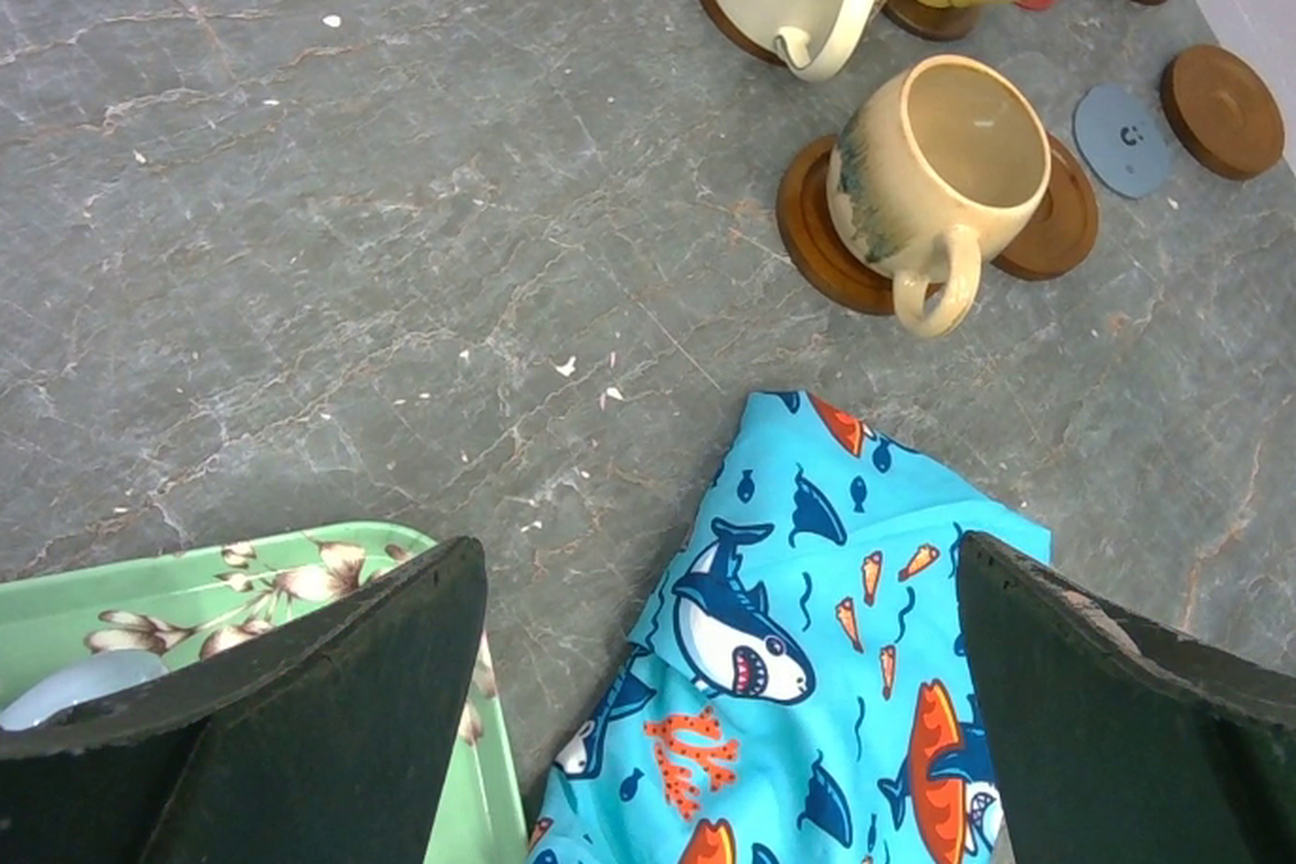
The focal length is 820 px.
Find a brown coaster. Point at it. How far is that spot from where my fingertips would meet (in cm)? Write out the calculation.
Where the fingertips would meet: at (716, 553), depth: about 14.9 cm
Brown coaster: at (1223, 114), depth: about 60.0 cm
Ahead = object depth - fingertip depth = 60.0 - 14.9 = 45.1 cm
Right of the fingertips: about 37.1 cm
Down from the fingertips: about -27.0 cm
Distance = sqrt(ahead^2 + right^2 + down^2) = sqrt(45.1^2 + 37.1^2 + (-27.0)^2) = 64.3 cm
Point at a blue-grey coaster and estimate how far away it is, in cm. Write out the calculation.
Position in the image: (1123, 146)
Edge pixels: (1091, 91), (1151, 192)
Apparent size = sqrt((1151 - 1091)^2 + (192 - 91)^2) = 117 px
Physical size: about 8.2 cm
Distance = focal length * physical size / apparent size = 820 * 8.2 / 117 = 57.5 cm
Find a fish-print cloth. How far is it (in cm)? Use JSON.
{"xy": [772, 770], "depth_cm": 33.3}
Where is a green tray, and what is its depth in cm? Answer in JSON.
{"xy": [178, 604], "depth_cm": 30.2}
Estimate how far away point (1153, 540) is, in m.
0.479
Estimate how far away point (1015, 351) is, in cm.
48.1
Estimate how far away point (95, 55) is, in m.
0.346
